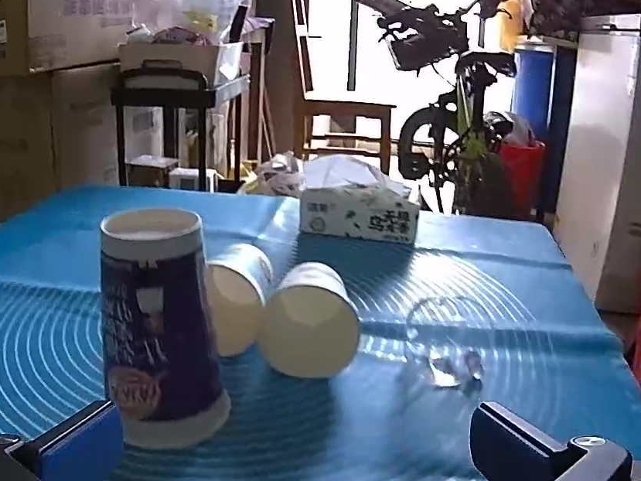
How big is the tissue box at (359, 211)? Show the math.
Physical size: about 12.6 cm
Edge pixels: (300, 205), (417, 218)
Size in pixels = sqrt((417 - 300)^2 + (218 - 205)^2) = 118 px
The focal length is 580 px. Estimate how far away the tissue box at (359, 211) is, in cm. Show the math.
Depth = focal length * physical size / size in pixels = 580 * 12.6 / 118 = 61.9 cm
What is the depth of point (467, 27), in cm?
141.2
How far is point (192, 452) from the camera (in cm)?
30.9
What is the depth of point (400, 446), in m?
0.320
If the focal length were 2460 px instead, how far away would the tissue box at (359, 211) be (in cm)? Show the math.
Depth = focal length * physical size / size in pixels = 2460 * 12.6 / 118 = 262.7 cm
